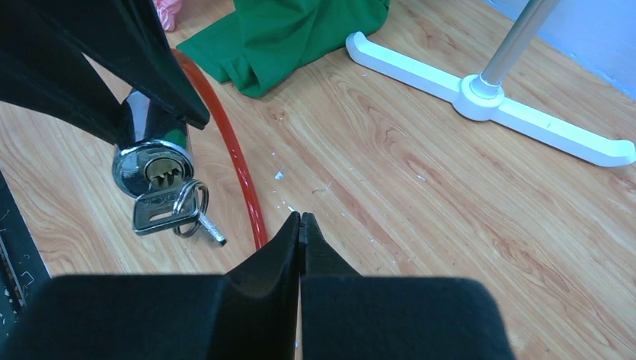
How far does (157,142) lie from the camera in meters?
0.100

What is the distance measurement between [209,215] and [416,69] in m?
0.314

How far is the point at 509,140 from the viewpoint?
412 millimetres

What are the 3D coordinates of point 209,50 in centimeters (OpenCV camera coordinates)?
(-14.5, -17.3, 43.4)

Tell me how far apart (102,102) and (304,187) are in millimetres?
256

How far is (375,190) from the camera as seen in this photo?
0.361m

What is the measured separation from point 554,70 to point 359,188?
372 millimetres

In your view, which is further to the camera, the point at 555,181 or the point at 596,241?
the point at 555,181

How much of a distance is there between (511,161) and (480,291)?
16.71 inches

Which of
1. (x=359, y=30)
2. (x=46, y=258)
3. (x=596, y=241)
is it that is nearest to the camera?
(x=46, y=258)

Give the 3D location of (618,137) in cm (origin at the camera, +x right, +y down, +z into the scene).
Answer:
(39.6, -5.6, 43.0)

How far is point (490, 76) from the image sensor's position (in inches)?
15.10

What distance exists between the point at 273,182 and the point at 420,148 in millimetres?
179

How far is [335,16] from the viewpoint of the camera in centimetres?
42.8

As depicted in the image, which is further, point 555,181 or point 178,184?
point 555,181

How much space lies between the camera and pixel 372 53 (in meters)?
0.435

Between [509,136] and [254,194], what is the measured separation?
327mm

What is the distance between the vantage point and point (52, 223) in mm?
311

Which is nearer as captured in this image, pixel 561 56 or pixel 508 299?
pixel 508 299

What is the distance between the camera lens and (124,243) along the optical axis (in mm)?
309

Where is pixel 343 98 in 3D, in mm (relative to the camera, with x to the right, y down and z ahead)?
(32, -105, 421)

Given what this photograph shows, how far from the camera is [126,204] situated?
1.073 feet

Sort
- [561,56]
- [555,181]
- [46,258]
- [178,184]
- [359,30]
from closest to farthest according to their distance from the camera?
[178,184], [46,258], [555,181], [359,30], [561,56]
